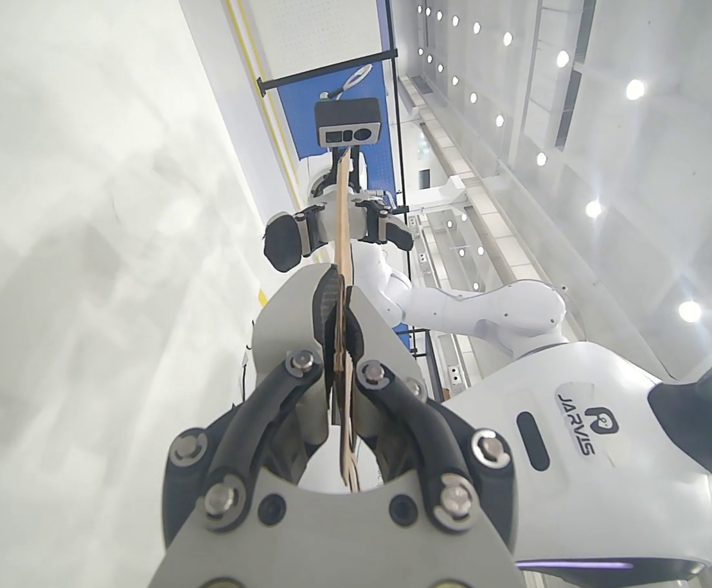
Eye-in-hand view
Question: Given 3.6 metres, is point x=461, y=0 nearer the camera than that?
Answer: no

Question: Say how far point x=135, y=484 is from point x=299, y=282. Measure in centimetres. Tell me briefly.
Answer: From point x=135, y=484 to point x=299, y=282 it is 27.9 centimetres.

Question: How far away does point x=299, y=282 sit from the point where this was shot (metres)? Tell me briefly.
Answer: From where the picture was taken, point x=299, y=282 is about 0.120 metres away.

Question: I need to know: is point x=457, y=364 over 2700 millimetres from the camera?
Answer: yes

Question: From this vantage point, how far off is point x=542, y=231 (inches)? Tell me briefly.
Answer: Point x=542, y=231 is at a depth of 198.4 inches.

